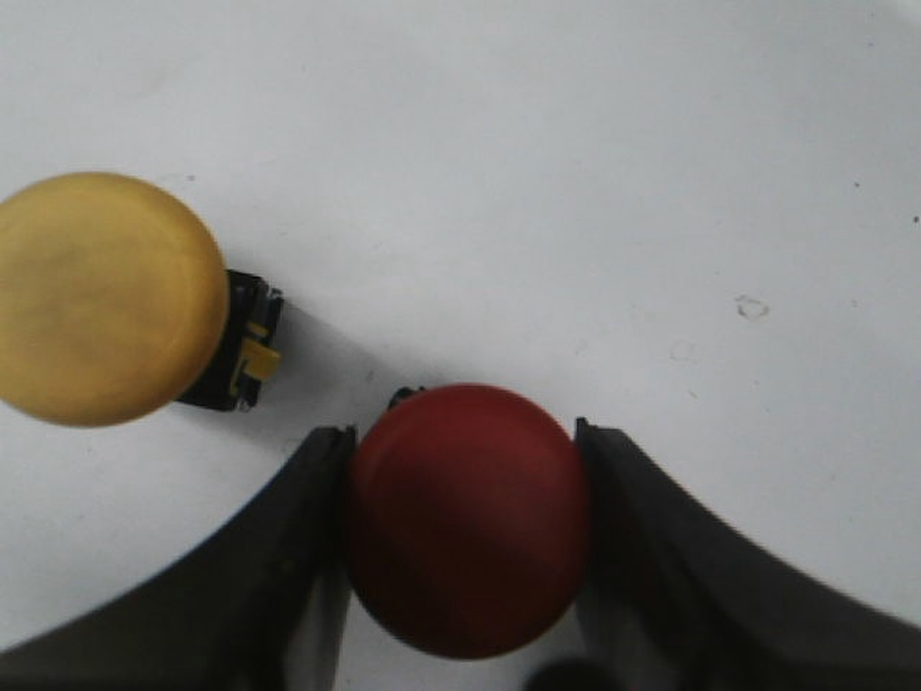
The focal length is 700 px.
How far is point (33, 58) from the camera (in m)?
0.182
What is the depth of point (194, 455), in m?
0.175
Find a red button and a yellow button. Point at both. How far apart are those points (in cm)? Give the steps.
Red button: pixel (468, 490), depth ≈ 10.4 cm
Yellow button: pixel (112, 277), depth ≈ 10.4 cm
Difference in the image plane ≈ 6.1 cm
Depth difference = 10.4 − 10.4 = 0.0 cm
Distance = √(difference in the image plane² + depth difference²) = √(6.1² + 0.0²) = 6.1 cm
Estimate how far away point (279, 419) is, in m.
0.178
